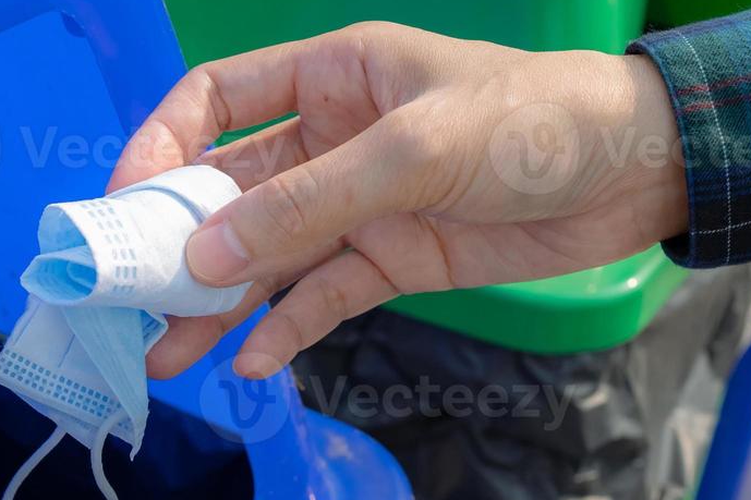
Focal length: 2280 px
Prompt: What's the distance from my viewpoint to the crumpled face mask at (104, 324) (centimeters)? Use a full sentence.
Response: Seen from the camera, the crumpled face mask at (104, 324) lies at a depth of 72 centimeters.

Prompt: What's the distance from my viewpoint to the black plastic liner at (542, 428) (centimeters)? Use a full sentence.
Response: Seen from the camera, the black plastic liner at (542, 428) lies at a depth of 96 centimeters.

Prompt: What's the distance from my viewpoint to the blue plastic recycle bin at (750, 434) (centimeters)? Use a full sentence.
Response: Seen from the camera, the blue plastic recycle bin at (750, 434) lies at a depth of 131 centimeters.

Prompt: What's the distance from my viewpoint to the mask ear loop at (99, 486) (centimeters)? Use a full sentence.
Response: Seen from the camera, the mask ear loop at (99, 486) lies at a depth of 79 centimeters.

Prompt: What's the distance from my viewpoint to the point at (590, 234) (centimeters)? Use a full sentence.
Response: Seen from the camera, the point at (590, 234) lies at a depth of 84 centimeters.

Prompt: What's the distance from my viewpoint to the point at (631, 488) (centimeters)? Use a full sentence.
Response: Seen from the camera, the point at (631, 488) lies at a depth of 98 centimeters.

